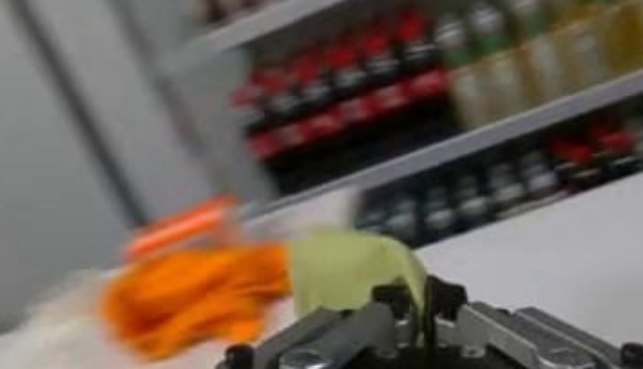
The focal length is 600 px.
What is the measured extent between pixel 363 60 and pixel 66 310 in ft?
2.188

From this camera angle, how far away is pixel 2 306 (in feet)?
7.341

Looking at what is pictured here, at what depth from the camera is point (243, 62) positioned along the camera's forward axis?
148.5cm

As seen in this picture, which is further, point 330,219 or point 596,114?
point 596,114

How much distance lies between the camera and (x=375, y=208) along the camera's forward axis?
1.357m

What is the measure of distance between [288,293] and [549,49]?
2.236ft

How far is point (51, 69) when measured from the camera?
1.869m

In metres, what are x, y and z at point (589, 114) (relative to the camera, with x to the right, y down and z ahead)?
(0.571, -0.148, 1.213)

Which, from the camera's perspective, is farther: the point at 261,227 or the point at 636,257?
the point at 261,227

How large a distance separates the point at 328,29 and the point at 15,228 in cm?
134.5

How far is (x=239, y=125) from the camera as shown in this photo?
1213 mm

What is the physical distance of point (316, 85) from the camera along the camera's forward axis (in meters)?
1.163

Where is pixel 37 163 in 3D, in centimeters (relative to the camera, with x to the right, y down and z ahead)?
(-90.1, -7.0, 200.0)

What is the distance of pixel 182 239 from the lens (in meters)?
0.840

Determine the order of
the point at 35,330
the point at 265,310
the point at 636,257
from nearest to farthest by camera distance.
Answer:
the point at 636,257
the point at 265,310
the point at 35,330

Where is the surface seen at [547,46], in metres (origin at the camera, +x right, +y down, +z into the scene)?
(0.420, -0.256, 1.057)

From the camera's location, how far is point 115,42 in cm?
180.9

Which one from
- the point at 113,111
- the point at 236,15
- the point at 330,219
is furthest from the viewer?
the point at 113,111

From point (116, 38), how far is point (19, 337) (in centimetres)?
104.5

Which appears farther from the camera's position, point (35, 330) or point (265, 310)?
point (35, 330)

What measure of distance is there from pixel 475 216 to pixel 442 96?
256 millimetres

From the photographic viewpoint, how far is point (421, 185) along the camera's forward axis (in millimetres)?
1389

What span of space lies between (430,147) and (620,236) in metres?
0.628
